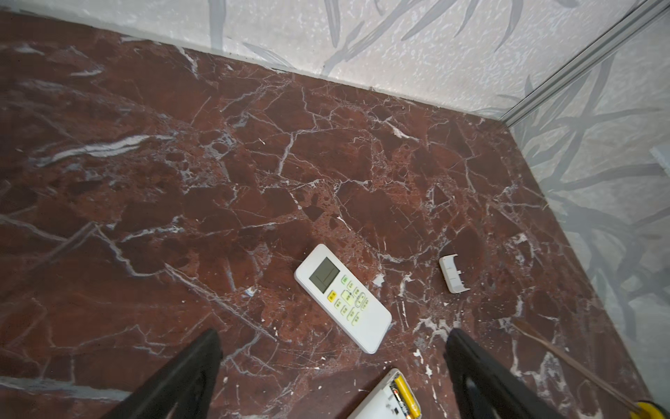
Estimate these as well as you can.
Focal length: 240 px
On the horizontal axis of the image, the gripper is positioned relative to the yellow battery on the left.
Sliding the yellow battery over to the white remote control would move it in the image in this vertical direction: up.
